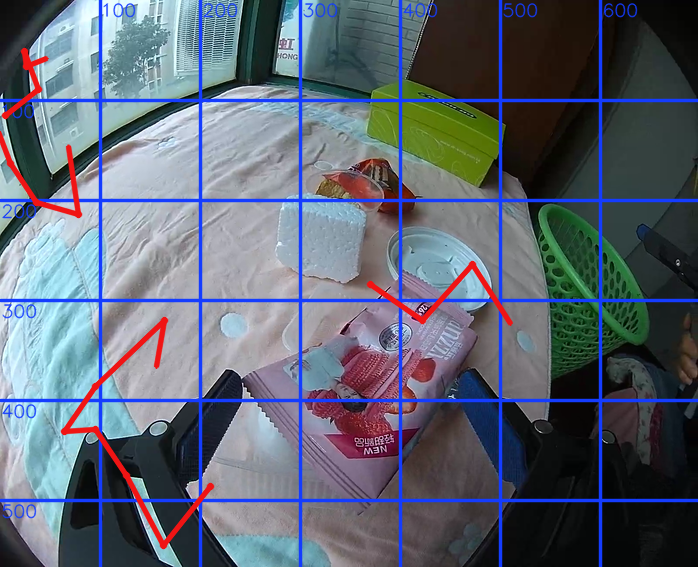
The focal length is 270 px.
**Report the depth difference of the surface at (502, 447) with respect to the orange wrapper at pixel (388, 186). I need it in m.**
approximately -0.18m

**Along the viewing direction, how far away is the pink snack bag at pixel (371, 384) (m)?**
approximately 0.12m

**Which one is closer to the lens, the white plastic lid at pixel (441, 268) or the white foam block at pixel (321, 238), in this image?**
the white foam block

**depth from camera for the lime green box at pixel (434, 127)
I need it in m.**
approximately 0.32m

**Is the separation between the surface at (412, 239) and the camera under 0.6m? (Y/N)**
Y

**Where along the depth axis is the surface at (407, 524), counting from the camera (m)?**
approximately 0.12m

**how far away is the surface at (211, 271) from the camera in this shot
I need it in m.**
approximately 0.20m

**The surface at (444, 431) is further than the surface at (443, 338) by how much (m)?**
approximately 0.02m

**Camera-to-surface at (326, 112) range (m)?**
approximately 0.44m

